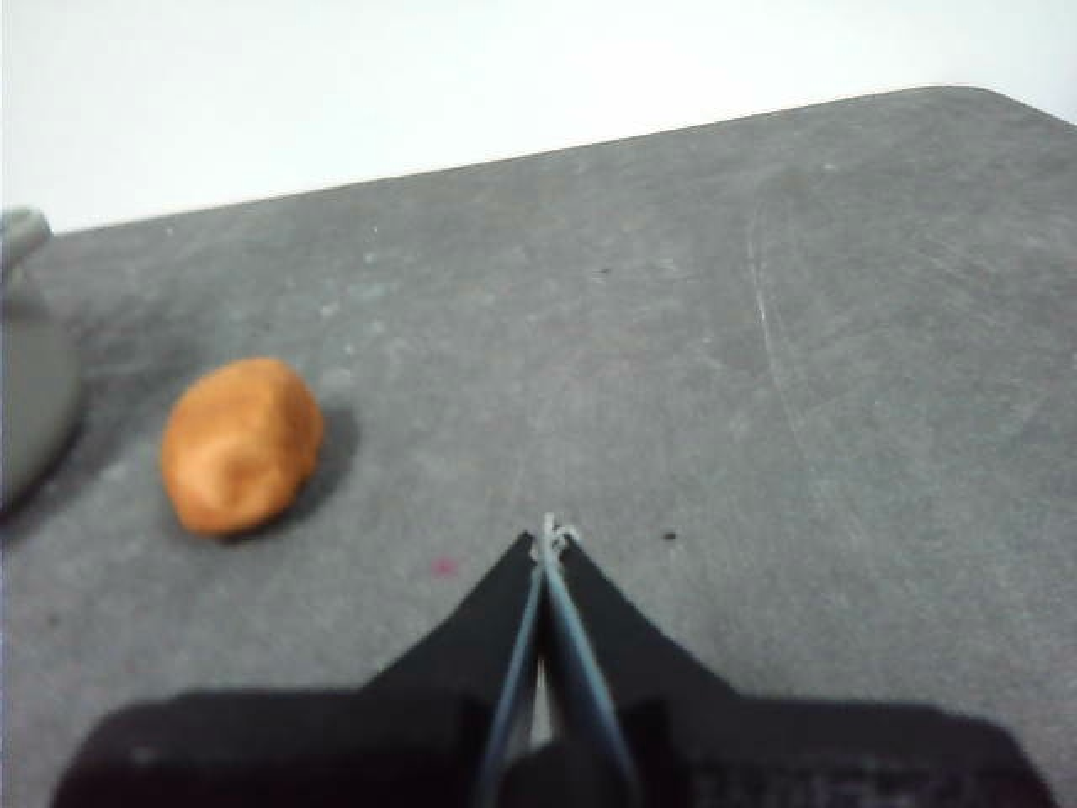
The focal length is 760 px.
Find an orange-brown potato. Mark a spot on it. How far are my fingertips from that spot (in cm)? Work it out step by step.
Where the fingertips would meet: at (551, 548), depth ≈ 13.4 cm
Orange-brown potato: at (241, 441), depth ≈ 30.5 cm
Forward = object depth − fingertip depth = 30.5 − 13.4 = 17.1 cm
Right of the fingertips ≈ -12.4 cm
Down from the fingertips ≈ -1.0 cm
Total distance = √(forward² + right² + down²) = √(17.1² + (-12.4)² + (-1.0)²) = 21.1 cm
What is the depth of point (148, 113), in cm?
69.0
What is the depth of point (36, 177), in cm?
71.2
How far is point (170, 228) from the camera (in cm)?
70.1
